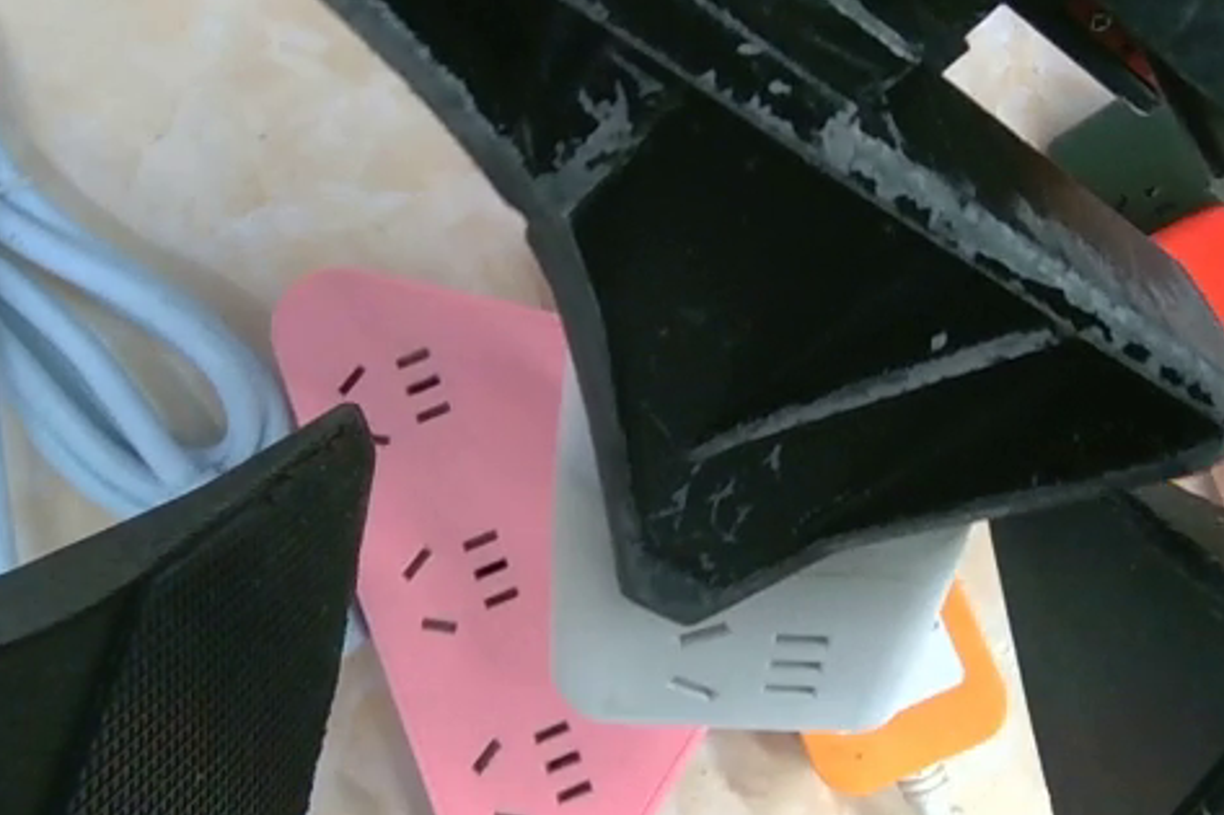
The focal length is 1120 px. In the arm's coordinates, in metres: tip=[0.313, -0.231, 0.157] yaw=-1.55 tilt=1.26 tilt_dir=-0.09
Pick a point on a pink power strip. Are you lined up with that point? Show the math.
Pink power strip: pixel (547, 782)
Spot straight below the gripper: (683, 424)
Offset right in the image ~ 0.007 m (as if seen from straight overhead; perspective puts the point's pixel left of the landing spot)
Offset up in the image ~ -0.049 m
Image right, in the arm's axes = (cos(yaw), sin(yaw)) = (cos(-1.55), sin(-1.55)) = (0.021, -1.000)
Image up, in the arm's axes = (-sin(yaw), cos(yaw)) = (1.000, 0.021)
Move = offset right * image right + offset up * image up = 0.007 * (0.021, -1.000) + (-0.049) * (1.000, 0.021) = (-0.049, -0.008) m
Goal = tip + move = (0.313, -0.231) + (-0.049, -0.008) = (0.264, -0.239) m
Length of the move = sqrt((-0.049)**2 + (-0.008)**2) = 0.050 m
Lined up (within 0.02 m)? 0.050 >= 0.02, so no
